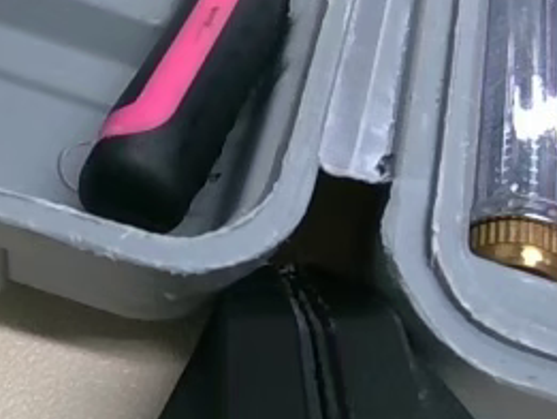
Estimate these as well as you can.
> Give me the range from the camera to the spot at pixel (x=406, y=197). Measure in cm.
8.3
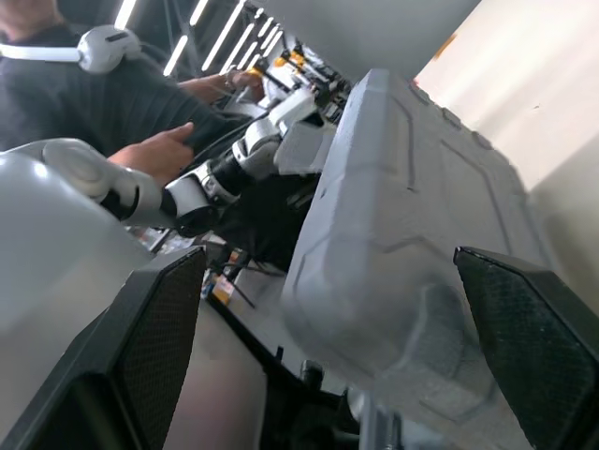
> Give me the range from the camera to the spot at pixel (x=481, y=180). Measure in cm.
18.6
